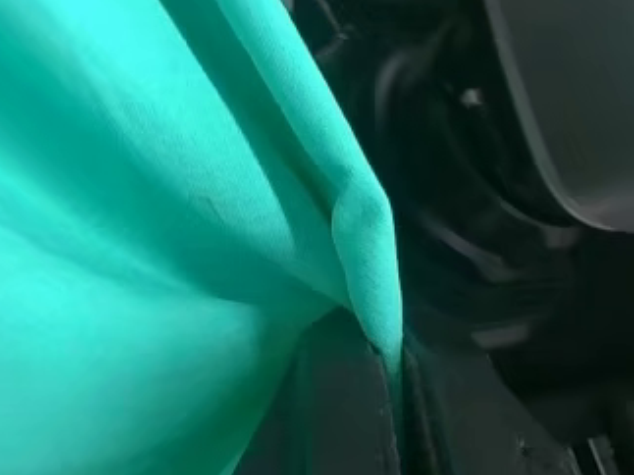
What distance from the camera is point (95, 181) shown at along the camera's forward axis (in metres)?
0.090

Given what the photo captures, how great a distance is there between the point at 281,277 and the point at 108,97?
0.028 m

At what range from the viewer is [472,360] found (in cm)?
8.0

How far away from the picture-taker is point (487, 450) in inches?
2.77

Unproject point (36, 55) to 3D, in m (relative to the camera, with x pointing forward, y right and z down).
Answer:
(0.082, -0.030, -0.019)

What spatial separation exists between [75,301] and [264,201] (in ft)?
0.088

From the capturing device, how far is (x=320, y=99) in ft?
0.267

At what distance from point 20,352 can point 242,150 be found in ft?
0.118

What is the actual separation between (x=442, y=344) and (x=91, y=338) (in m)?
0.043

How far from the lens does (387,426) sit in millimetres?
73

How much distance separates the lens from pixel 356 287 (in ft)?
0.268

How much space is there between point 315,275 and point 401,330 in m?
0.013

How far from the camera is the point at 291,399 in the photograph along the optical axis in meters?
0.077

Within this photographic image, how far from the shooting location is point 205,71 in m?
0.088

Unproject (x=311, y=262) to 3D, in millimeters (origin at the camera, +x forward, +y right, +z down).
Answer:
(90, -1, 3)

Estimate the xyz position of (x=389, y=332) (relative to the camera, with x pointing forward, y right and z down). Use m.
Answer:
(0.082, 0.008, 0.010)

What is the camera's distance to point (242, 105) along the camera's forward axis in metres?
0.087
